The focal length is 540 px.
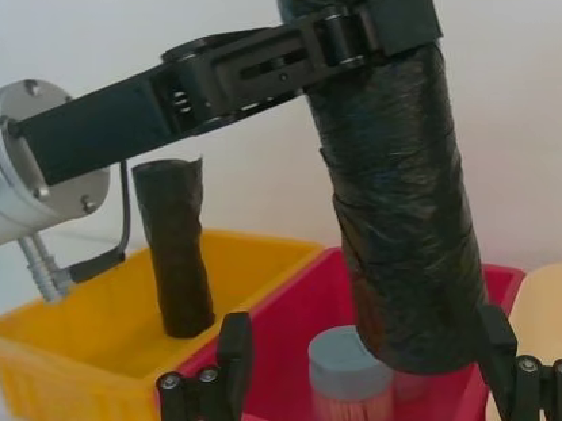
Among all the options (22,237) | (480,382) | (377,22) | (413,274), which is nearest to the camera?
(377,22)

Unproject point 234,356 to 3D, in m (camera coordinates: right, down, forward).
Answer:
(-0.013, 0.041, 0.153)

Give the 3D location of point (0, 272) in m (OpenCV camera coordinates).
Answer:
(-0.351, 0.078, 0.713)

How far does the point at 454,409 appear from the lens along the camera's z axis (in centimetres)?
37.2

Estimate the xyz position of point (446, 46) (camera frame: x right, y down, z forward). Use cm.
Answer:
(15.0, -14.9, 47.1)

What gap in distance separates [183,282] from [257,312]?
0.372 ft

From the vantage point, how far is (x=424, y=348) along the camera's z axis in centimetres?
18.7

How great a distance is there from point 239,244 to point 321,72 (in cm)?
41.2

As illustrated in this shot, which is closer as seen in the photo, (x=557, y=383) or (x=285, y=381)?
(x=557, y=383)

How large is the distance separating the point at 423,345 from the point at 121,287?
0.390 meters

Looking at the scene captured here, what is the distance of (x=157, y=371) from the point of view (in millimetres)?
336

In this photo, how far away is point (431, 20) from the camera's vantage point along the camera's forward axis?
0.514 feet

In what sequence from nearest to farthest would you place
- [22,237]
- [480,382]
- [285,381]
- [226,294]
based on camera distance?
[22,237]
[480,382]
[285,381]
[226,294]

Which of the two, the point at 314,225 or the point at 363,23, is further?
the point at 314,225

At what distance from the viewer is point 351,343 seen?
32.1 centimetres

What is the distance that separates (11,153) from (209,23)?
1.444 feet

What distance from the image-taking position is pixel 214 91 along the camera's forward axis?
0.156 m

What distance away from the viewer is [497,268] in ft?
1.402

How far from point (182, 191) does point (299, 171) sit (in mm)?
166

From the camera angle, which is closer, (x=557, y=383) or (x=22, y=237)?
(x=557, y=383)

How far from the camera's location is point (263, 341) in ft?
1.329

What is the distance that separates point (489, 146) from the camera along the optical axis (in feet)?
1.566

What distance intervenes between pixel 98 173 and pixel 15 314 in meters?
0.273
